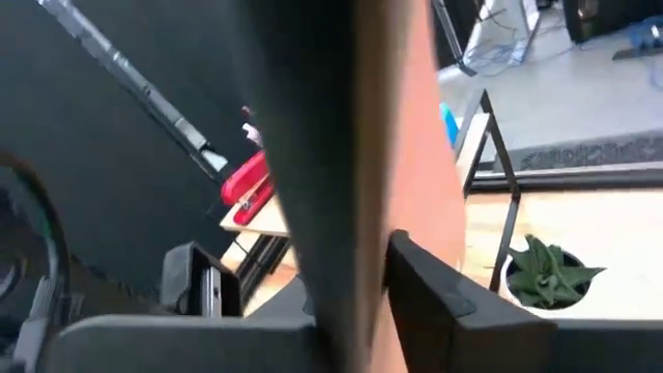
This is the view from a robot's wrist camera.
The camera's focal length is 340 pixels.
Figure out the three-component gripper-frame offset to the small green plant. I'd say 17.5 cm to the right, 12.3 cm down and 14.9 cm forward.
